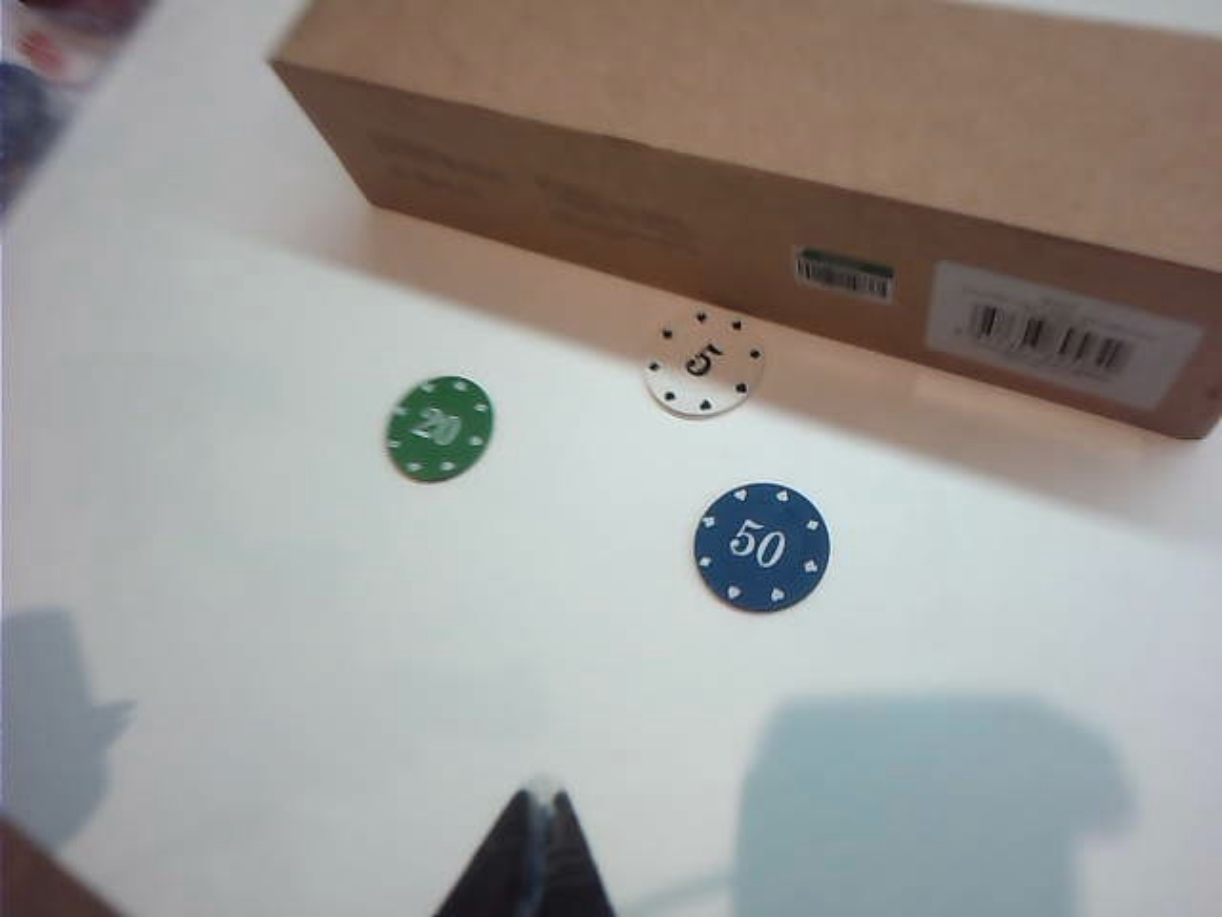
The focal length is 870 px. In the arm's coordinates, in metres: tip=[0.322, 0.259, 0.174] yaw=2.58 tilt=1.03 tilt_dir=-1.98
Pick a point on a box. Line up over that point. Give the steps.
Box: at (804, 144)
Where the gripper would land: (730, 848)
Error right in the picture ≈ 0.034 m
Error up in the picture ≈ 0.156 m
Picture right, in the arm's axes = (cos(yaw), sin(yaw)) = (cos(2.58), sin(2.58)) = (-0.846, 0.533)
Picture up, in the arm's axes = (-sin(yaw), cos(yaw)) = (-0.533, -0.846)
Move = error right × picture right + error up × picture up = 0.034 × (-0.846, 0.533) + 0.156 × (-0.533, -0.846) = (-0.112, -0.114) m
Target = tip + move = (0.322, 0.259) + (-0.112, -0.114) = (0.210, 0.145) m
Length of the move = √((-0.112)² + (-0.114)²) = 0.160 m
Lined up before the move (within 0.02 m)? 0.160 ≥ 0.02, so no
